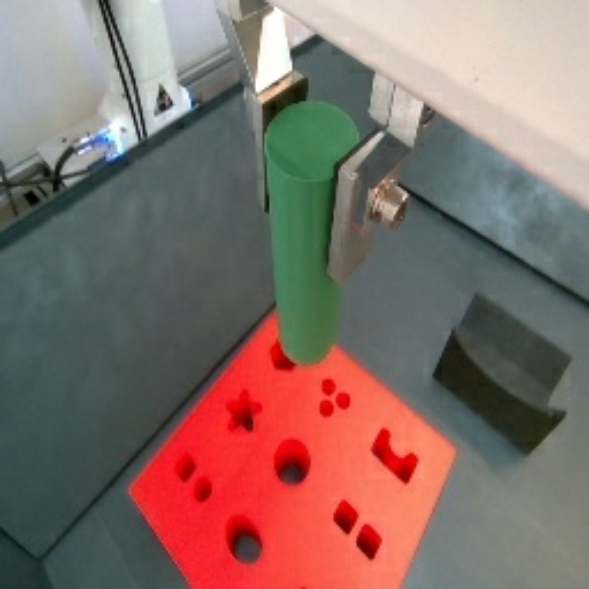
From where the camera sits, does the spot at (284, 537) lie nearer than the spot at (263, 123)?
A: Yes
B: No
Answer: B
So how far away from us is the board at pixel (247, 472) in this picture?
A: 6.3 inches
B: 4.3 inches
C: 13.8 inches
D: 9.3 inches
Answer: C
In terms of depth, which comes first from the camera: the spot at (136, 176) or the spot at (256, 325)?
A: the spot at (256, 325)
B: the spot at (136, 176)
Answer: B
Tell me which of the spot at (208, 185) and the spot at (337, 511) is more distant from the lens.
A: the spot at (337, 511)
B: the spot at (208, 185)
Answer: B
